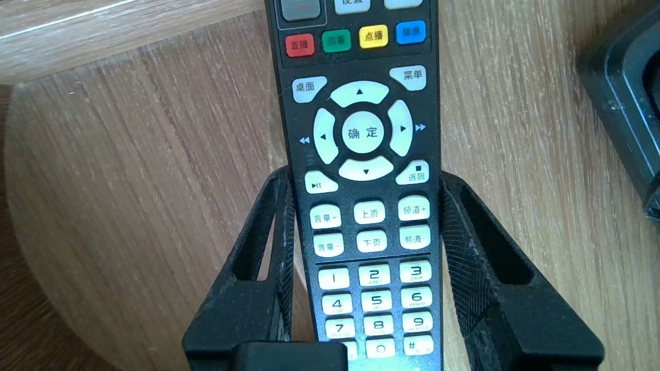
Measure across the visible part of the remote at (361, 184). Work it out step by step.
Real size ≈ 4.9 cm
Edges: (293, 186), (440, 183)
Apparent size = √((440 - 293)² + (186 - 183)²) = 147 px
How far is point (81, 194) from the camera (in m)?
0.215
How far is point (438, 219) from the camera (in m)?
0.113
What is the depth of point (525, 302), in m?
0.070
